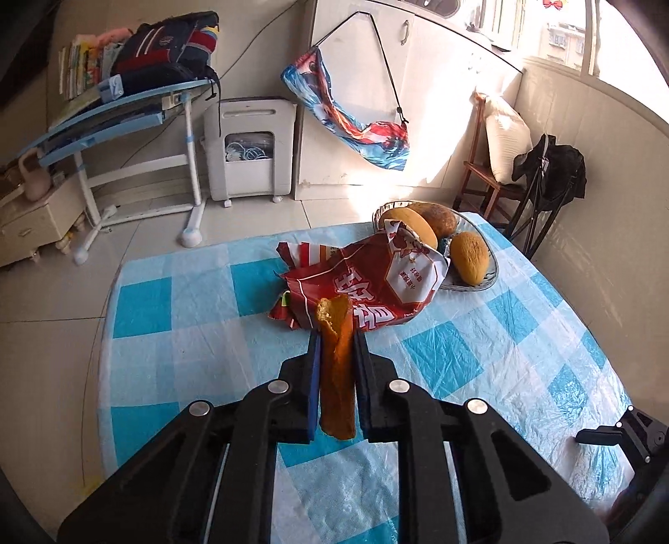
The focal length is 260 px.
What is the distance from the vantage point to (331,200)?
1.195m

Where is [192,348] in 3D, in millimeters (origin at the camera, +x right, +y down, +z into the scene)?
(-98, 53, 156)

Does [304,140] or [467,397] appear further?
[304,140]

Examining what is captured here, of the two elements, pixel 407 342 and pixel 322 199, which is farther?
pixel 322 199

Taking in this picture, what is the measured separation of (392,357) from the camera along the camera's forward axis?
17.6cm

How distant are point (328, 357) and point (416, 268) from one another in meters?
0.098

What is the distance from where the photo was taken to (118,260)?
749mm

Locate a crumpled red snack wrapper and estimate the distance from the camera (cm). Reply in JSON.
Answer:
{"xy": [368, 285], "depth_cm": 18.7}

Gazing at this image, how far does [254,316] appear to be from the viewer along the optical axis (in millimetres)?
185

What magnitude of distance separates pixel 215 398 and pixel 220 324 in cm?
5.7

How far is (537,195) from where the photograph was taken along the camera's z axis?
0.821m

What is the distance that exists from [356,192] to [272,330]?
1.115 metres

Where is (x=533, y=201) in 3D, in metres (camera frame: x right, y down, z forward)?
(0.923, -0.326, 0.892)

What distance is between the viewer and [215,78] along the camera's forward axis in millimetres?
614

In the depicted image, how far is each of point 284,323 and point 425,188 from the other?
131.7 centimetres

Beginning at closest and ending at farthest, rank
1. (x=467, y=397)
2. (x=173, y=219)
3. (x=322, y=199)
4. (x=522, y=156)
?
(x=467, y=397), (x=522, y=156), (x=173, y=219), (x=322, y=199)

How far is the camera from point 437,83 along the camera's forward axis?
863 mm

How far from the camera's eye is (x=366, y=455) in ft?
0.406
